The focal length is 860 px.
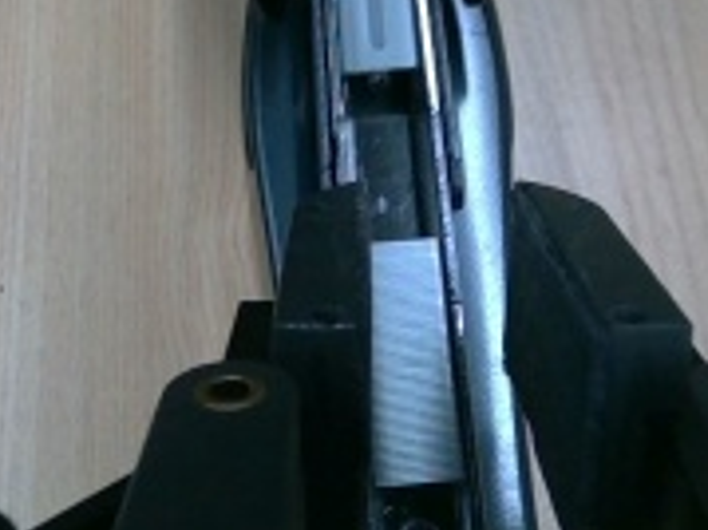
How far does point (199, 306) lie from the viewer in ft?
0.556

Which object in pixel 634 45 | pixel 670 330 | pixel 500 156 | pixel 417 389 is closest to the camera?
pixel 670 330

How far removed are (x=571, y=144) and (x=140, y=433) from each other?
0.337 ft

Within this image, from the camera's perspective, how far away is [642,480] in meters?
0.075

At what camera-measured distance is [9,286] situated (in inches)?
6.79

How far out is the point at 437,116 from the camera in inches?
5.18

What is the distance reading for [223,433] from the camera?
0.065 m

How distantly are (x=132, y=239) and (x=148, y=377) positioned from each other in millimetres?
28

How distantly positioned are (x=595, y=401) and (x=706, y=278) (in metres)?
0.107

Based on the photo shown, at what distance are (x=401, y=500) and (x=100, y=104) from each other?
0.373ft

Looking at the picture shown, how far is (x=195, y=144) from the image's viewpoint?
0.180 metres

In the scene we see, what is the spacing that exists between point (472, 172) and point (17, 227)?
0.305 ft

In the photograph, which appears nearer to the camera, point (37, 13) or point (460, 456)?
point (460, 456)

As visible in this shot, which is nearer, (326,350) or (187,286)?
(326,350)

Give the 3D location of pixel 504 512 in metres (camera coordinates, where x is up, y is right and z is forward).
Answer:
(-0.036, 0.022, 0.127)

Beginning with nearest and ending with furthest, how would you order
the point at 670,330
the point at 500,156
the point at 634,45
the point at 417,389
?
the point at 670,330 < the point at 417,389 < the point at 500,156 < the point at 634,45

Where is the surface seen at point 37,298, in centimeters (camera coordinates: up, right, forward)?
(-0.6, -6.2, 17.1)

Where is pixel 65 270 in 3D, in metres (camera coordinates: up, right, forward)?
(-0.001, -0.058, 0.173)

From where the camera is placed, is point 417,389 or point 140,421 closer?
point 417,389

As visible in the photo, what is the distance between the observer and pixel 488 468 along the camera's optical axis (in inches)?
4.83

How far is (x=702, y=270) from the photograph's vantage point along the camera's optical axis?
168mm

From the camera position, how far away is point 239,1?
189 millimetres
